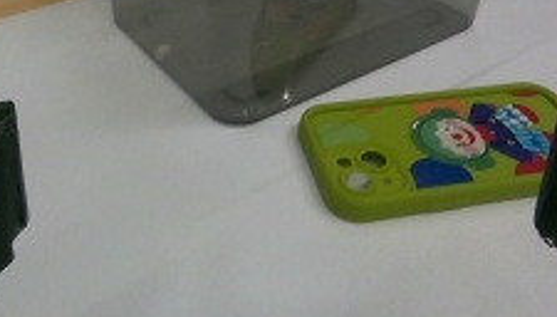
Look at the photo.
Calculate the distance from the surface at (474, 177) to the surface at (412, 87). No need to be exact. 88 millimeters
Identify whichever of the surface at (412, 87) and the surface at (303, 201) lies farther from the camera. the surface at (412, 87)
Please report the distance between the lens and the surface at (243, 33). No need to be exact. 260 millimeters
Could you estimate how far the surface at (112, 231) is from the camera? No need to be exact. 242 millimeters
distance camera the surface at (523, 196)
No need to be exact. 273 millimeters
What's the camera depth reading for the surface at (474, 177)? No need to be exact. 268 millimeters
